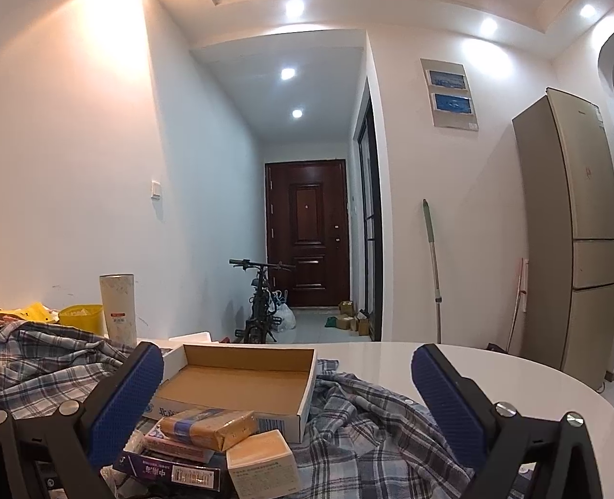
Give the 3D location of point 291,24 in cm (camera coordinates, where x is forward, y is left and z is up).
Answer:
(161.4, 7.0, 156.4)

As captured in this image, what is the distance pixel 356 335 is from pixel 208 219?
6.195ft

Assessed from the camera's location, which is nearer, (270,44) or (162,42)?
(162,42)

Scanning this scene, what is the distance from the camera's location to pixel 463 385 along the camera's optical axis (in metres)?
0.076

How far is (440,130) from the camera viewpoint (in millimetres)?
1551

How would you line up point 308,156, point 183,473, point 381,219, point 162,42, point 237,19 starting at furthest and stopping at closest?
1. point 308,156
2. point 381,219
3. point 237,19
4. point 162,42
5. point 183,473

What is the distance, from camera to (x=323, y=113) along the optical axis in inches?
125.80

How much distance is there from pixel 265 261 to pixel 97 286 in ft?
10.810

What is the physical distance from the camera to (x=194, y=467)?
0.553 ft

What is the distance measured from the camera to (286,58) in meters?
2.014

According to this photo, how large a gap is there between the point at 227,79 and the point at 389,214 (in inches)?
74.80

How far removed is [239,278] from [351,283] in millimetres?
1731

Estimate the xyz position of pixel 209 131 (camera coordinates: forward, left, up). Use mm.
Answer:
(2175, 774, 969)

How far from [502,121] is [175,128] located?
6.980ft

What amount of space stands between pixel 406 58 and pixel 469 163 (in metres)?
0.789

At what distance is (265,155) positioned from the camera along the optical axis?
434.4cm

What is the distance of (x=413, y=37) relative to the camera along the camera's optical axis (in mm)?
1552

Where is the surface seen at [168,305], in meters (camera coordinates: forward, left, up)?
(1.536, 0.786, -0.317)

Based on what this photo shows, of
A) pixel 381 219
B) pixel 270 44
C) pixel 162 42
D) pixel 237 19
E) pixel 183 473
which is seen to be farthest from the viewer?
pixel 381 219

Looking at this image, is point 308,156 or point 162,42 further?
point 308,156

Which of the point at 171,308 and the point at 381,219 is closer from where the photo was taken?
the point at 171,308

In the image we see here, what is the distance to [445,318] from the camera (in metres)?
1.540

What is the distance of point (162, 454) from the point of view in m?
0.224
